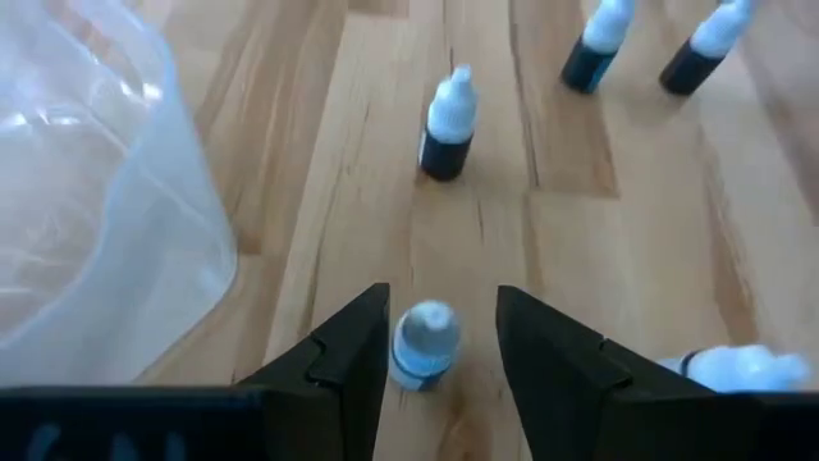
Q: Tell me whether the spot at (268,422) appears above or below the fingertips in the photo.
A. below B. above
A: A
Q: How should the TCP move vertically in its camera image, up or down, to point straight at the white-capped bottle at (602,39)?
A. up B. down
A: A
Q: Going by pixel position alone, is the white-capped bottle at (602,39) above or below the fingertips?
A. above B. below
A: A
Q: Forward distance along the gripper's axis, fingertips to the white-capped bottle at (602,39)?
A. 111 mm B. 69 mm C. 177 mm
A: A
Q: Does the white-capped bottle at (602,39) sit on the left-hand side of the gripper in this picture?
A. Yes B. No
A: B
